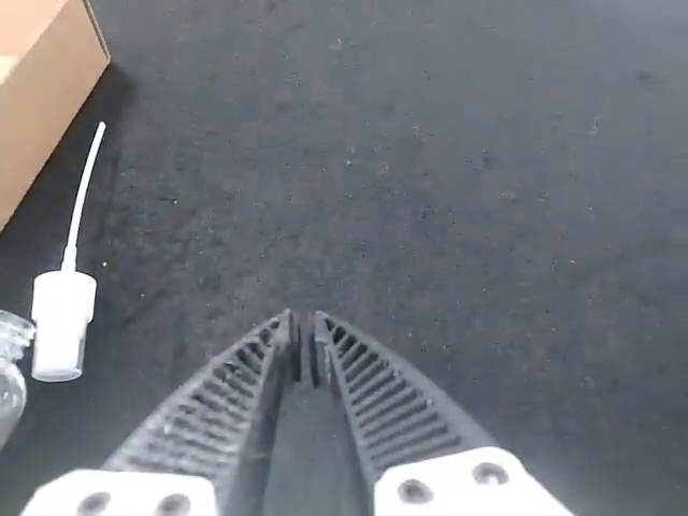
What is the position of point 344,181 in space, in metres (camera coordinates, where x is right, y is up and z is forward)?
(0.004, 0.038, 0.259)

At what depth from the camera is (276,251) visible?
0.236 metres

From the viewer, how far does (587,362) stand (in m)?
0.210

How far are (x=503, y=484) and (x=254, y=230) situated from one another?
185mm

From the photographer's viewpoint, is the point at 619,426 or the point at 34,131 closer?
the point at 619,426

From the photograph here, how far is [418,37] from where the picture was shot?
1.071 feet

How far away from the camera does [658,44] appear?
0.326 m

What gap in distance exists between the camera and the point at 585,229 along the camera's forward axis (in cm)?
24.5

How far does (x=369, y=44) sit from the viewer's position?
32.2 cm

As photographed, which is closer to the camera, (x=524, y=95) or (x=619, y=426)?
(x=619, y=426)

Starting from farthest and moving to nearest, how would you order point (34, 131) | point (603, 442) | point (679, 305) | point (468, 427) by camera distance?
point (34, 131), point (679, 305), point (603, 442), point (468, 427)

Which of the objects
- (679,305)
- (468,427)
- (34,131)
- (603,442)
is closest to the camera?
(468,427)

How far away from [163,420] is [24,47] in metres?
0.253

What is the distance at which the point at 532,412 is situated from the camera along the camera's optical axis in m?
0.199

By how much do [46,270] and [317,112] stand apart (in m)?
0.165

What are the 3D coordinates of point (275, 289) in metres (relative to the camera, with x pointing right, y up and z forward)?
(-0.028, -0.017, 0.225)

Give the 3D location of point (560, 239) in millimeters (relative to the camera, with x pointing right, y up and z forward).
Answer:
(111, 7, 242)

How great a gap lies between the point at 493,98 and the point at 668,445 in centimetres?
20.2

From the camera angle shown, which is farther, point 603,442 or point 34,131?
point 34,131

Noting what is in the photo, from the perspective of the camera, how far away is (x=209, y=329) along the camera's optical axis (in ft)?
0.703

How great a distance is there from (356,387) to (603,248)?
187 millimetres

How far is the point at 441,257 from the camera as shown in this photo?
0.773ft

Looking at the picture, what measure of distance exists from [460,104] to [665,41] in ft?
0.533
